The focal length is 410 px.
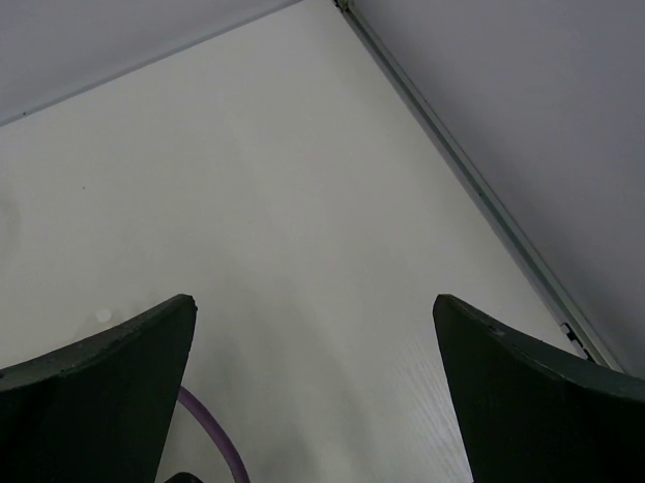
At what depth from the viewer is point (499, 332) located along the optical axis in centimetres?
10.9

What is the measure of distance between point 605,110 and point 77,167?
25.06 inches

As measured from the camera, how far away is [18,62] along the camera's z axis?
590 millimetres

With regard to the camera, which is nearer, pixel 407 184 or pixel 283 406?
pixel 283 406

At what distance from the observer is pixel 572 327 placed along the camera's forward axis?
0.416 meters

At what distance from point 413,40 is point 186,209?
1.235 ft

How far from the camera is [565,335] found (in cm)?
41.1

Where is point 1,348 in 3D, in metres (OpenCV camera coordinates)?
(-0.389, 0.129, 0.484)

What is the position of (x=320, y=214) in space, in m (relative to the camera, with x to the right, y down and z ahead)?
(-0.003, -0.033, 0.502)

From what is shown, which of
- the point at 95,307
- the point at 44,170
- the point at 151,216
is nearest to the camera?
the point at 95,307

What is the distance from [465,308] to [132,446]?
103 mm

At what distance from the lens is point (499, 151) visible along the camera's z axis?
46.9 centimetres

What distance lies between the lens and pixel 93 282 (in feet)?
1.653

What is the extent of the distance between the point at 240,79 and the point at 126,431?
59.7 cm

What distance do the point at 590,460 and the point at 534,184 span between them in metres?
0.427

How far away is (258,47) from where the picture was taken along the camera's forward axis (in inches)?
25.08

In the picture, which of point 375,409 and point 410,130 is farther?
point 410,130

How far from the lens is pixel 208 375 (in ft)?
1.440

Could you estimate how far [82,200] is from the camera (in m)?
0.559

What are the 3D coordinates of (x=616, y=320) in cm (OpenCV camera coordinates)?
(29.6, 7.9, 40.2)

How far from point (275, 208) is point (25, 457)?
0.456 meters

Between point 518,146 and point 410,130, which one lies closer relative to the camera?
point 518,146

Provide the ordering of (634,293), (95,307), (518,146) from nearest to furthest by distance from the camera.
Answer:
(634,293)
(518,146)
(95,307)
